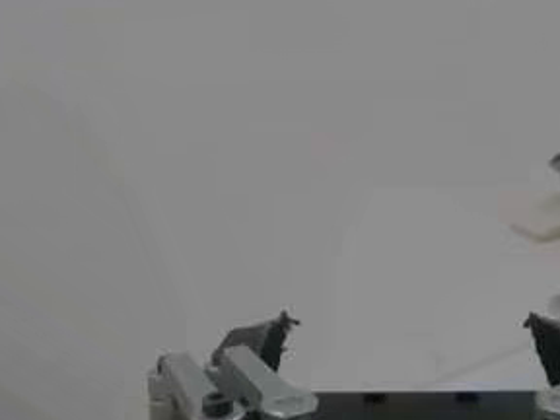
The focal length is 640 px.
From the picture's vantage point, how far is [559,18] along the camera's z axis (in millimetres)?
683

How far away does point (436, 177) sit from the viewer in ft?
2.29

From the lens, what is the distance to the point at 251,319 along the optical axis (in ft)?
2.33

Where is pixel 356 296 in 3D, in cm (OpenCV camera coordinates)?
(8.7, 9.6, 71.2)

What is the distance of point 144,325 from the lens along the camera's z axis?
711 millimetres

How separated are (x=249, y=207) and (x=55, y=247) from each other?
0.662 feet

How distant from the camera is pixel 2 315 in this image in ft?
2.33

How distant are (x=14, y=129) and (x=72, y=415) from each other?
30.3 cm

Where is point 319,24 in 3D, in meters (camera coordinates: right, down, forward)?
(0.044, -0.199, 0.679)

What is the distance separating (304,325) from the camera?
2.344 feet

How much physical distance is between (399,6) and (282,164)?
0.21m

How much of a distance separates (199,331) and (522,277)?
0.37 m

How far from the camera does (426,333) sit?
0.72m

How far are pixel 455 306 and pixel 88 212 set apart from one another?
41.0 centimetres

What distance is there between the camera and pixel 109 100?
0.69m

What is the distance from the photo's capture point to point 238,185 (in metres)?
0.70

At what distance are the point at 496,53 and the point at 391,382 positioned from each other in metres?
0.39

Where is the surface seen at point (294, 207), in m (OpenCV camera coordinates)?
(0.018, -0.004, 0.700)
